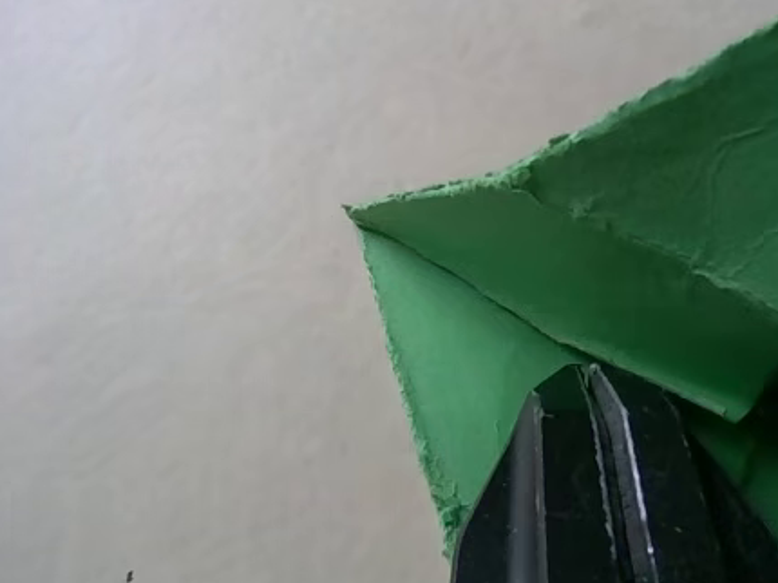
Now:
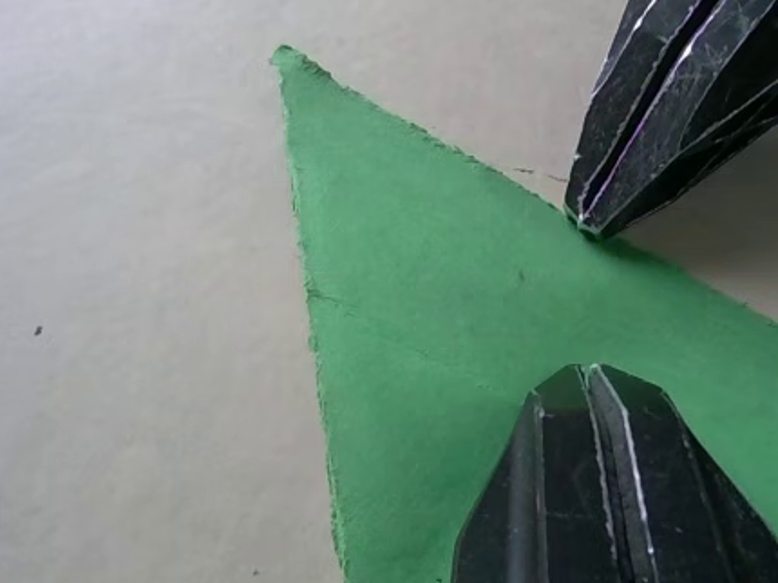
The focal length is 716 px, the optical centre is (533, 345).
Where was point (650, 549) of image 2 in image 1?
on the gripper
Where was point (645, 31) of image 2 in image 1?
moved
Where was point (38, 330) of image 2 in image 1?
[129, 575]
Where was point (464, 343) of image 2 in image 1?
hidden
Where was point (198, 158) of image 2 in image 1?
[270, 347]
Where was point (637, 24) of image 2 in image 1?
moved
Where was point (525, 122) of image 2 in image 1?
hidden
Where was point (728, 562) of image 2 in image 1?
on the gripper
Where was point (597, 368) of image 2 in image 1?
on the gripper
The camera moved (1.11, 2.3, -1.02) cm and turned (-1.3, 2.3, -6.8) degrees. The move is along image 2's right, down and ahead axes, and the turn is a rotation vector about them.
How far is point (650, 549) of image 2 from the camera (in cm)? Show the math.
In image 1: it moves with the camera, so can't triangulate
Depth ≈ 6.0 cm
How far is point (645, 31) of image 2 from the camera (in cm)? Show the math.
In image 1: it moved, so can't triangulate
Depth ≈ 10.7 cm
